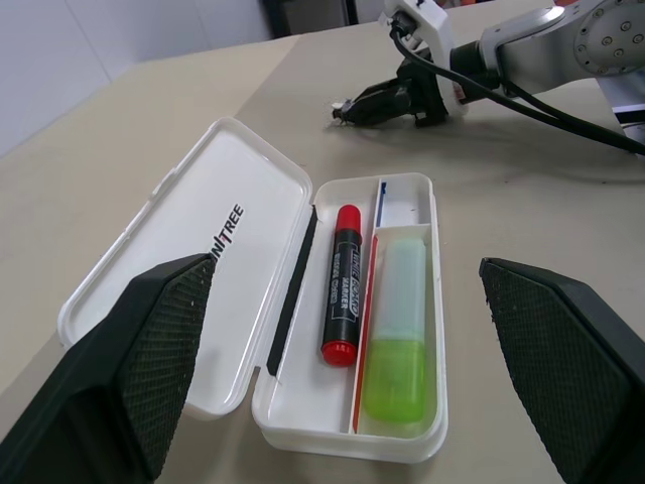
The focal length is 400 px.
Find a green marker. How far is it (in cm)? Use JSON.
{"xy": [395, 372], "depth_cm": 19.2}
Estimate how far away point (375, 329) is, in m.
0.215
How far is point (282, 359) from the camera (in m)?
0.223
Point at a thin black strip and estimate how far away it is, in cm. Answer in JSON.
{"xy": [276, 352], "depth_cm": 22.4}
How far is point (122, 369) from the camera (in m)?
0.058
